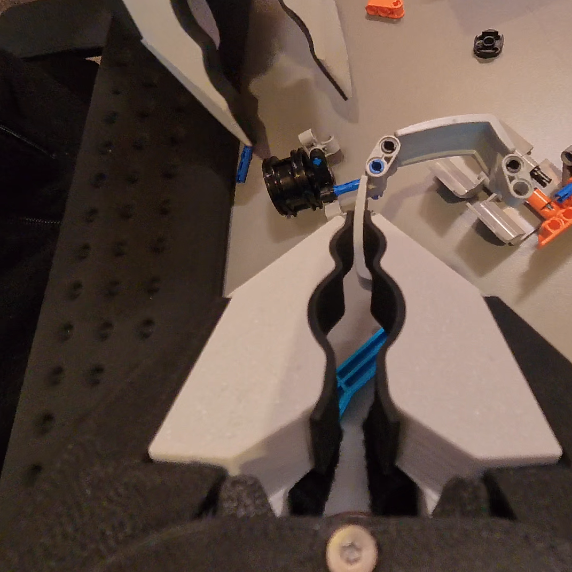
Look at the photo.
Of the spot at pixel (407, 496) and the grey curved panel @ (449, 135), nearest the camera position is the grey curved panel @ (449, 135).
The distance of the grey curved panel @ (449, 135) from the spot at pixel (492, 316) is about 7.8cm.
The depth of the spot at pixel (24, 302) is 26.3cm.
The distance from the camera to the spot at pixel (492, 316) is 8.4cm.
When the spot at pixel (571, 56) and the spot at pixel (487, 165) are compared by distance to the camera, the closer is the spot at pixel (487, 165).
